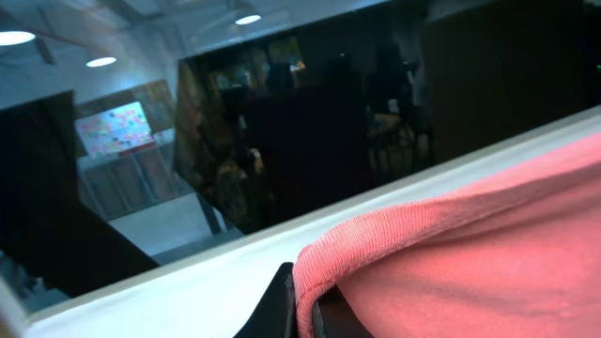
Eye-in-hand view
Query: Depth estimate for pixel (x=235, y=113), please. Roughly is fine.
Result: Around 0.66 metres.
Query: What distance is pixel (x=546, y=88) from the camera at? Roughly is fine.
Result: Around 0.80 metres.
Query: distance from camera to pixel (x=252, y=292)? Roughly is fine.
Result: Around 0.57 metres.
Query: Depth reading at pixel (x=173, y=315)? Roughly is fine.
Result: Around 0.57 metres.
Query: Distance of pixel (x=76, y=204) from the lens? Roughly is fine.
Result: Around 0.65 metres.
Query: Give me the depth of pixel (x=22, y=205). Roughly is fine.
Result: Around 0.63 metres.
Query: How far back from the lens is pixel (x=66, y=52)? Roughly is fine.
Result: Around 0.57 metres.
